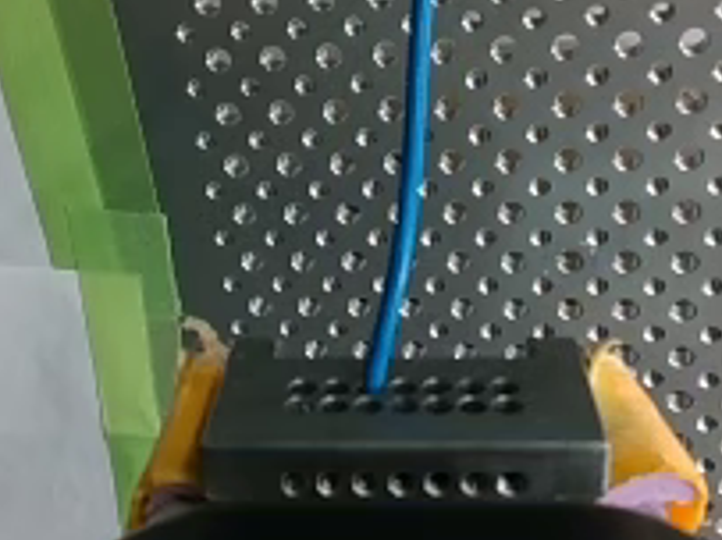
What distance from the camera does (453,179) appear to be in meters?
0.378

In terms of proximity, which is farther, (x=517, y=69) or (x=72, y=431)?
(x=72, y=431)

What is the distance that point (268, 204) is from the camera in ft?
1.304

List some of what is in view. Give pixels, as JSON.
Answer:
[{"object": "black connector block", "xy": [403, 442]}, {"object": "blue cable", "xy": [421, 94]}]

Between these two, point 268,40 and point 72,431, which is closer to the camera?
point 268,40

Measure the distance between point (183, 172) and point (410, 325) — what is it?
0.341 feet

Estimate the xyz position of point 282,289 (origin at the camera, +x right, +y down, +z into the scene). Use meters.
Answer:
(-0.030, 0.008, 0.414)

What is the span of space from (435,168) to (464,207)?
1.8 cm

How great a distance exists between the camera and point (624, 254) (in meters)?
0.380

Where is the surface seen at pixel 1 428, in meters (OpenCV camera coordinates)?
(-0.160, 0.071, 0.485)

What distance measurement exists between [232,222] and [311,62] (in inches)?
2.83

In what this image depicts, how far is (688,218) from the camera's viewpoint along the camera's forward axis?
369 mm

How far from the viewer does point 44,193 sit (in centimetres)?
41.4

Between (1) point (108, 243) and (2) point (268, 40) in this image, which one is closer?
(2) point (268, 40)

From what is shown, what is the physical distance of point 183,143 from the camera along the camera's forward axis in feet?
1.284

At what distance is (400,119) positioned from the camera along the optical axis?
37.1 centimetres

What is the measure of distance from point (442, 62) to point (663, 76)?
0.072 m

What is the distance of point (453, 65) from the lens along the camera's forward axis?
0.358 metres
